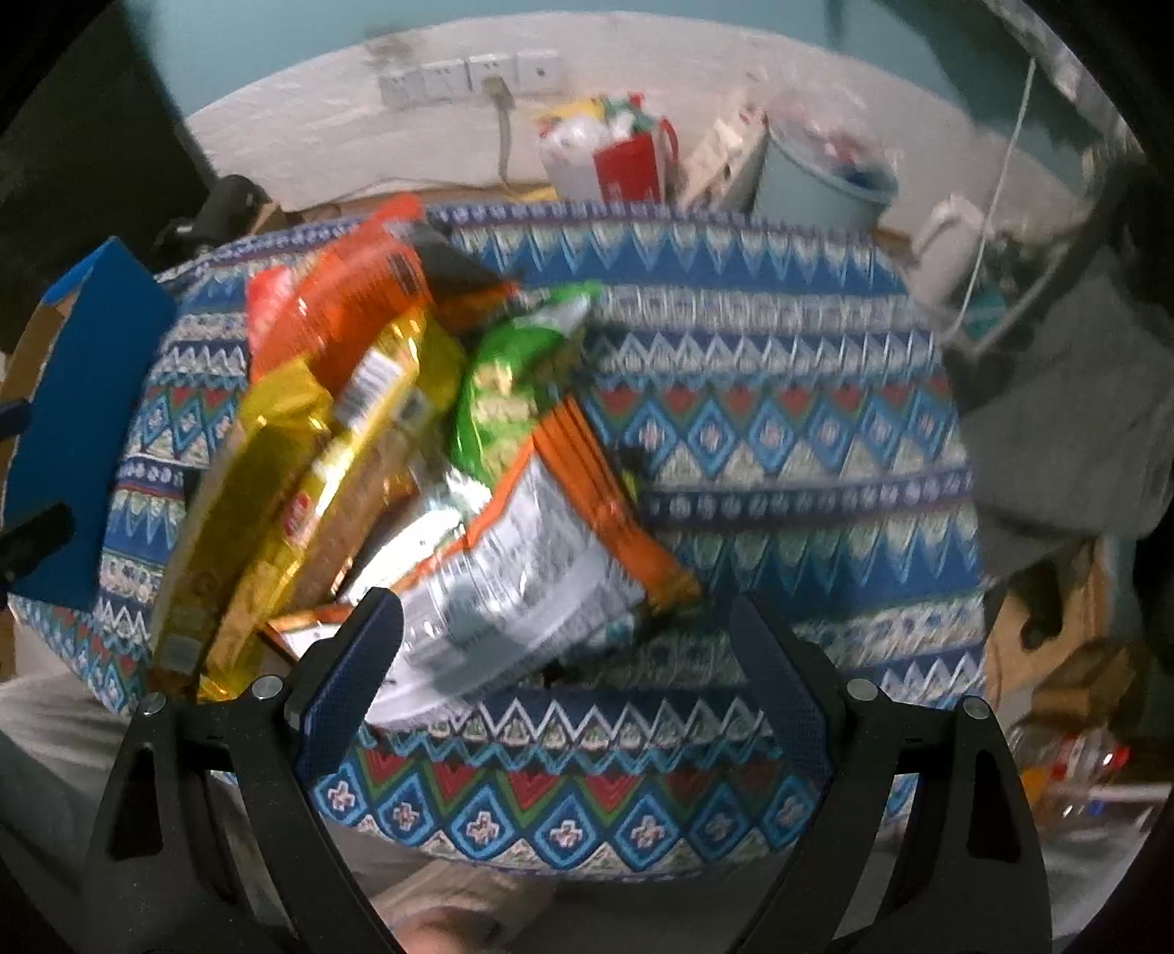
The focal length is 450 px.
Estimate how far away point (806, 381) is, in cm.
24.8
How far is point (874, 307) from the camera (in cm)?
24.8
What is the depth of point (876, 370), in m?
0.237
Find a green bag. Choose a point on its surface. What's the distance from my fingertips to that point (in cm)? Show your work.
Where the fingertips would meet: at (571, 600), depth ≈ 12.9 cm
Green bag: at (514, 375), depth ≈ 20.0 cm
Ahead = object depth - fingertip depth = 20.0 - 12.9 = 7.1 cm
Right of the fingertips ≈ -2.5 cm
Down from the fingertips ≈ -8.2 cm
Distance = sqrt(ahead^2 + right^2 + down^2) = sqrt(7.1^2 + (-2.5)^2 + (-8.2)^2) = 11.1 cm
